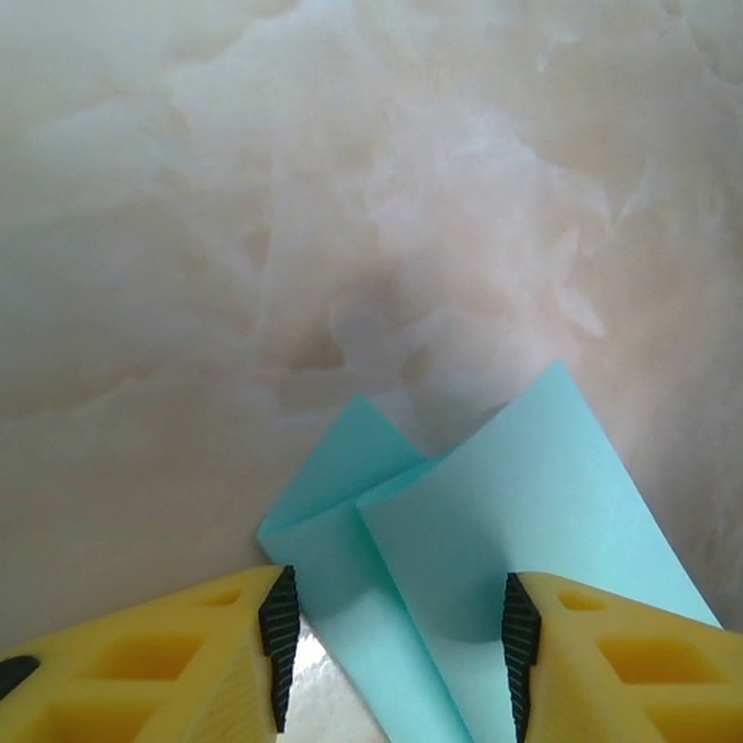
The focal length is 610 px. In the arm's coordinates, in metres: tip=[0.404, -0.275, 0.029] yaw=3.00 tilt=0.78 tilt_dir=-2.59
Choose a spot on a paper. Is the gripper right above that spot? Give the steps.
Paper: at (531, 496)
Going straight down, the gripper lands at: (356, 577)
Gap right in the picture ~ 0.042 m
Gap up in the picture ~ 0.010 m
Picture right, in the arm's axes = (cos(yaw), sin(yaw)) = (cos(3.00), sin(3.00)) = (-0.990, 0.141)
Picture up, in the arm's axes = (-sin(yaw), cos(yaw)) = (-0.141, -0.990)
Move = gap right * picture right + gap up * picture up = 0.042 * (-0.990, 0.141) + 0.010 * (-0.141, -0.990) = (-0.043, -0.004) m
Target = tip + move = (0.404, -0.275) + (-0.043, -0.004) = (0.361, -0.279) m
Length of the move = sqrt((-0.043)**2 + (-0.004)**2) = 0.043 m
Lined up (within 0.02 m)? 0.043 >= 0.02, so no
